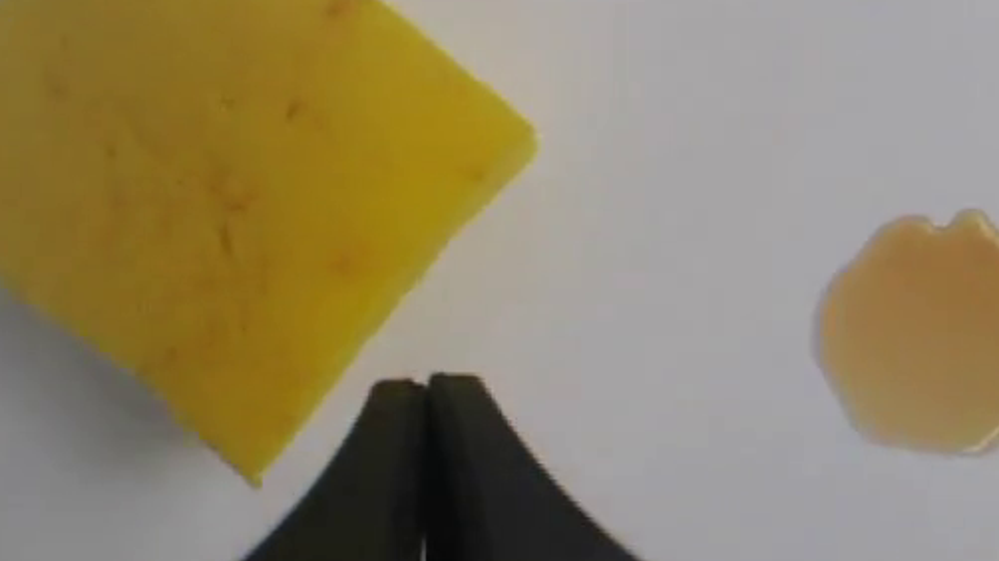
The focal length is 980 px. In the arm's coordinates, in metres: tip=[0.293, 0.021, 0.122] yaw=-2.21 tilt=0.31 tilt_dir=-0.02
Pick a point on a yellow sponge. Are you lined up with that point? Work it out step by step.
Yellow sponge: pixel (205, 162)
Where the gripper would land: (522, 294)
Gap right in the image: about -0.064 m
Gap up in the image: about 0.036 m
Image right, in the arm's axes = (cos(yaw), sin(yaw)) = (cos(-2.21), sin(-2.21)) = (-0.597, -0.803)
Image up, in the arm's axes = (-sin(yaw), cos(yaw)) = (0.803, -0.597)
Move = gap right * image right + gap up * image up = -0.064 * (-0.597, -0.803) + 0.036 * (0.803, -0.597) = (0.067, 0.030) m
Goal = tip + move = (0.293, 0.021) + (0.067, 0.030) = (0.360, 0.051) m
Length of the move = sqrt(0.067^2 + 0.030^2) = 0.073 m
Lined up (within 0.02 m)? 0.073 >= 0.02, so no
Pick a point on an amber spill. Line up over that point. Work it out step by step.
Amber spill: pixel (936, 333)
Where the gripper would land: (522, 294)
Gap right in the image: about 0.099 m
Gap up in the image: about -0.005 m
Image right, in the arm's axes = (cos(yaw), sin(yaw)) = (cos(-2.21), sin(-2.21)) = (-0.597, -0.803)
Image up, in the arm's axes = (-sin(yaw), cos(yaw)) = (0.803, -0.597)
Move = gap right * image right + gap up * image up = 0.099 * (-0.597, -0.803) + (-0.005) * (0.803, -0.597) = (-0.063, -0.077) m
Goal = tip + move = (0.293, 0.021) + (-0.063, -0.077) = (0.230, -0.056) m
Length of the move = sqrt((-0.063)^2 + (-0.077)^2) = 0.099 m
Lined up to begin with (within 0.02 m)? 0.099 >= 0.02, so no
